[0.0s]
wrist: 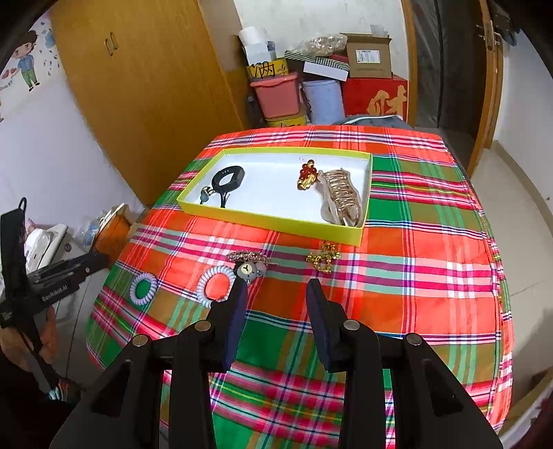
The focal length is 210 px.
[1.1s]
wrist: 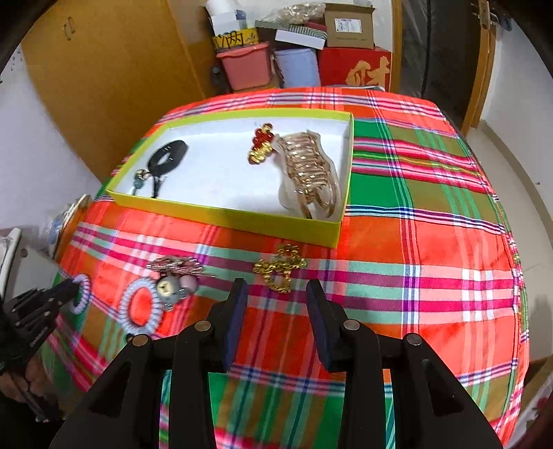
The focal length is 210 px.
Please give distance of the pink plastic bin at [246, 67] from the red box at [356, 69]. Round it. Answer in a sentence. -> A straight line from the pink plastic bin at [246, 67] to the red box at [356, 69] would be 0.55 m long.
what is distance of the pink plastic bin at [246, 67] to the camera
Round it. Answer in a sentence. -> The photo places the pink plastic bin at [246, 67] at a depth of 0.70 m.
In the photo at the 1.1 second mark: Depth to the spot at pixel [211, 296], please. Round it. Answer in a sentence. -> The spot at pixel [211, 296] lies at roughly 0.15 m from the camera.
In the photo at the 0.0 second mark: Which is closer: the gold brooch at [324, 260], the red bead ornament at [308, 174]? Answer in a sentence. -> For the gold brooch at [324, 260] versus the red bead ornament at [308, 174], closer to the camera is the gold brooch.
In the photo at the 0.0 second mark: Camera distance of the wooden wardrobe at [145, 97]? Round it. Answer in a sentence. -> The distance between the lens and the wooden wardrobe at [145, 97] is 0.63 m.
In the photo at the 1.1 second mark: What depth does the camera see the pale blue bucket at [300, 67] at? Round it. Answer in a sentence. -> Measured from the camera, the pale blue bucket at [300, 67] is 0.74 m away.
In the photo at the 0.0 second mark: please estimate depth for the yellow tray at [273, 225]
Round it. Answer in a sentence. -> Looking through the camera, the yellow tray at [273, 225] is about 0.26 m away.
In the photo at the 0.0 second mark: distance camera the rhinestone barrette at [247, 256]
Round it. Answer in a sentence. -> The depth of the rhinestone barrette at [247, 256] is 0.24 m.
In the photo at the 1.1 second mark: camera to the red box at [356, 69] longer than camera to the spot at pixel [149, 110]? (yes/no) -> Yes.
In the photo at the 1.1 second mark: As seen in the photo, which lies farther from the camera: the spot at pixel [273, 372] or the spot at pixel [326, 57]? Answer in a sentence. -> Of the spot at pixel [273, 372] and the spot at pixel [326, 57], the one farther from the camera is the spot at pixel [326, 57].
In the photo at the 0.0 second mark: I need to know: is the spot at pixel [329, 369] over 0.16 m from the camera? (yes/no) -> No.
